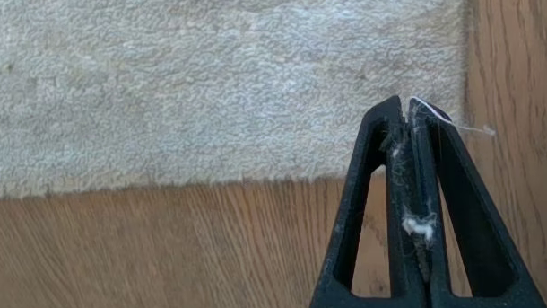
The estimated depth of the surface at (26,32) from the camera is 460 millimetres.
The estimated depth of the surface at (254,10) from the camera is 418 millimetres.
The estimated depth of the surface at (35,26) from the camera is 456 millimetres.
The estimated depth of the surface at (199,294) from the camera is 550 millimetres.
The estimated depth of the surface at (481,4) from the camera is 401 millimetres.
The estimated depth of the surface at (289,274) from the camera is 525 millimetres.
